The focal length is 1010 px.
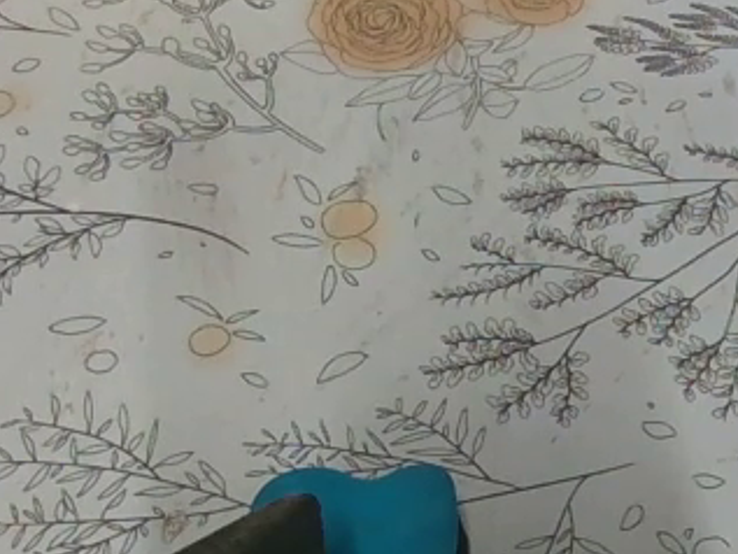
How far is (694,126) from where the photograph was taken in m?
0.25

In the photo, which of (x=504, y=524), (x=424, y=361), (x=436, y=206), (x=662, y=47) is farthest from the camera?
(x=662, y=47)

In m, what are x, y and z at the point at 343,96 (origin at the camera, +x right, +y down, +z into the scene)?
(-0.005, -0.044, 0.264)

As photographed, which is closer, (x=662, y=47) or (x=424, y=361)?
(x=424, y=361)

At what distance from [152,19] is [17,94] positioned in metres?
0.04

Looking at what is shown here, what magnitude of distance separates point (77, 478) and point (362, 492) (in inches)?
2.54

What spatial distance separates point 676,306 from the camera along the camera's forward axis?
0.715 feet

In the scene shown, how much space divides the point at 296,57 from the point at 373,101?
0.03 metres

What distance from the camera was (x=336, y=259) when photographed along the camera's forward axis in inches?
9.33

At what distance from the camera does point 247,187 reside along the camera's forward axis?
9.92 inches

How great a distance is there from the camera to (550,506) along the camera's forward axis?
0.645 ft

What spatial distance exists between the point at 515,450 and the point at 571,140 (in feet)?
0.27

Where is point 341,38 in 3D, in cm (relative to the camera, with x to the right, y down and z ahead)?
(-0.5, -6.0, 27.5)

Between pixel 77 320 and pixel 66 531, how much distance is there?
49mm

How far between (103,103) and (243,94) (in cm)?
3.3

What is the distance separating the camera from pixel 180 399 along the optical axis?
22.2 centimetres

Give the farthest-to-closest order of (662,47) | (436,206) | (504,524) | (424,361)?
1. (662,47)
2. (436,206)
3. (424,361)
4. (504,524)

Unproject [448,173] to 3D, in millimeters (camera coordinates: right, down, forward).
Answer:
(20, -24, 247)

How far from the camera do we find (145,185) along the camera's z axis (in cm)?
25.6

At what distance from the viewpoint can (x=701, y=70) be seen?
0.26 m

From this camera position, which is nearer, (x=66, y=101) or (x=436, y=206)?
(x=436, y=206)

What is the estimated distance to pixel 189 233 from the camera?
24.6 cm

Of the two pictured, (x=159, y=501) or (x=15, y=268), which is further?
(x=15, y=268)
